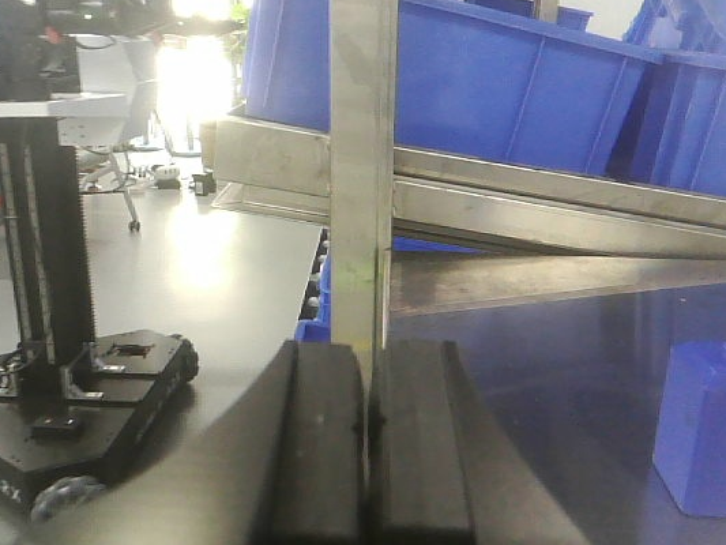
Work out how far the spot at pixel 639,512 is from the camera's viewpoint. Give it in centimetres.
33.5 centimetres

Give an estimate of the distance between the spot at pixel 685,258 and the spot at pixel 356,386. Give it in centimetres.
69.3 centimetres

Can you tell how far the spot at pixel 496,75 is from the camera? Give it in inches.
28.8 inches

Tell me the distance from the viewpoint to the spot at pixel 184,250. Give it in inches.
97.8 inches

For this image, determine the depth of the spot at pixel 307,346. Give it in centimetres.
11.2 centimetres

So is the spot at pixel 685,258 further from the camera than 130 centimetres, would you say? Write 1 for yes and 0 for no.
0

